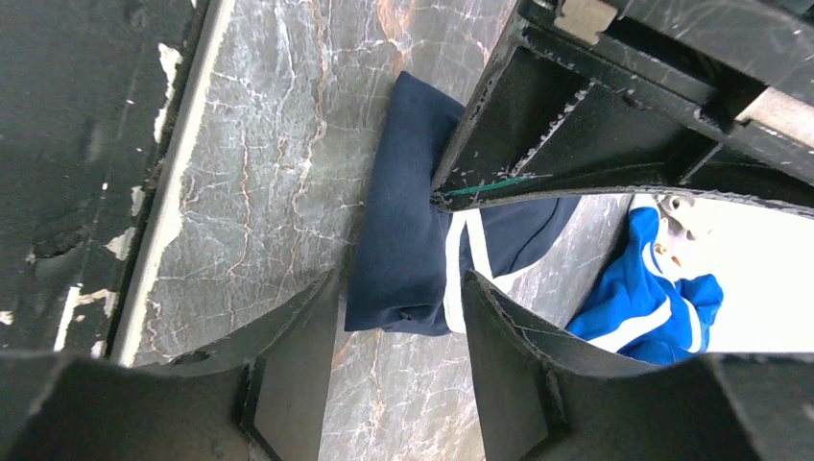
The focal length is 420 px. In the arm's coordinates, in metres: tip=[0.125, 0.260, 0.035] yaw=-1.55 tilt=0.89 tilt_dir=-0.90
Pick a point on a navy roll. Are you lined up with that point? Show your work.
Navy roll: at (408, 240)
Where the gripper would land if lowered straight down: (385, 271)
Error right in the image ≈ 0.011 m
Error up in the image ≈ 0.010 m
Image right, in the arm's axes = (cos(yaw), sin(yaw)) = (cos(-1.55), sin(-1.55)) = (0.021, -1.000)
Image up, in the arm's axes = (-sin(yaw), cos(yaw)) = (1.000, 0.021)
Move = error right × image right + error up × image up = 0.011 × (0.021, -1.000) + 0.010 × (1.000, 0.021) = (0.010, -0.011) m
New position = tip + move = (0.125, 0.260) + (0.010, -0.011) = (0.135, 0.249) m
Distance to move = √(0.010² + (-0.011)²) = 0.015 m
Lined up (within 0.02 m)? 0.015 < 0.02, so yes
